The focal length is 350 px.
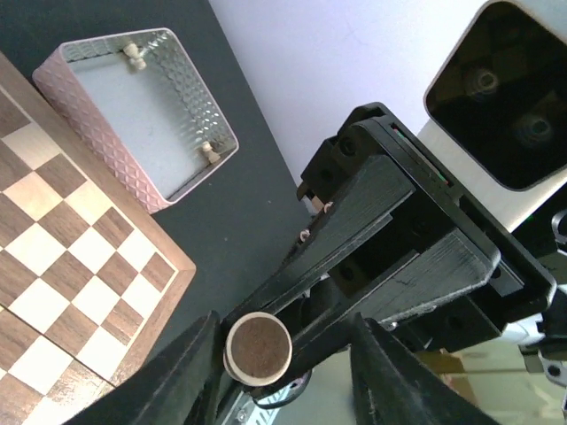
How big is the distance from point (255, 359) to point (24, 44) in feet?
1.26

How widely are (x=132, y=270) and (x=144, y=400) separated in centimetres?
29.7

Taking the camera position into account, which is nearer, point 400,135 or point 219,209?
point 400,135

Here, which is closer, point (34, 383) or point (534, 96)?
point (534, 96)

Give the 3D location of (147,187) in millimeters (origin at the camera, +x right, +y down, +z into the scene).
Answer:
(-135, -27, 339)

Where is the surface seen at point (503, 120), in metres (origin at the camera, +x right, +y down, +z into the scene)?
(0.060, -0.026, 0.093)

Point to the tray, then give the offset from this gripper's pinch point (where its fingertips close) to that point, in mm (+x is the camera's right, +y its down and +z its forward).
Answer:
[97, 115], offset (-170, -123, 215)

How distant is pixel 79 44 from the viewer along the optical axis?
1.041 feet

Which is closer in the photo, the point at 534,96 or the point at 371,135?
the point at 534,96

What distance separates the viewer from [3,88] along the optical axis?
27.2 centimetres

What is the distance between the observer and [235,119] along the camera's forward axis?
0.58 m

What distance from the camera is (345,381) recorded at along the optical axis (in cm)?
65.3

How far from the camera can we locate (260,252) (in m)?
0.54

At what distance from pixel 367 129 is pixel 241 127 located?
487mm

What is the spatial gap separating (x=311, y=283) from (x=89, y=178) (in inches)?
11.20

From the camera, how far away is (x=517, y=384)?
2735mm

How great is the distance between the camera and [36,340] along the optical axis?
24.5 centimetres

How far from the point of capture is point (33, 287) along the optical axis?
0.827ft
